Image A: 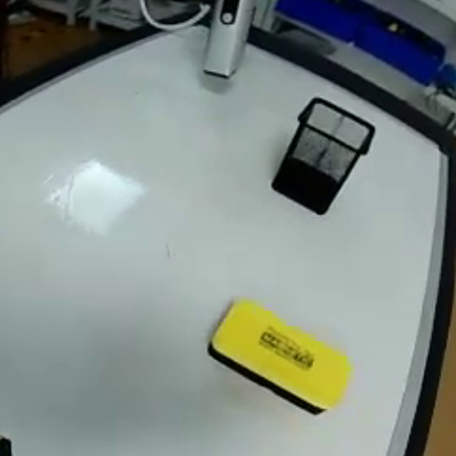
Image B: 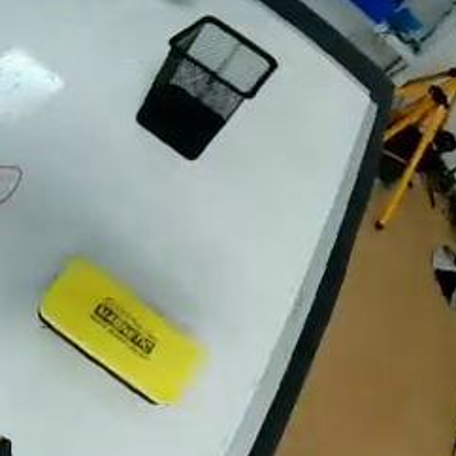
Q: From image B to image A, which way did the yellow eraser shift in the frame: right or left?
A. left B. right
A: B
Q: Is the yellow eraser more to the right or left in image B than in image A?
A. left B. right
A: A
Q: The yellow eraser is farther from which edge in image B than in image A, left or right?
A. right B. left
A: A
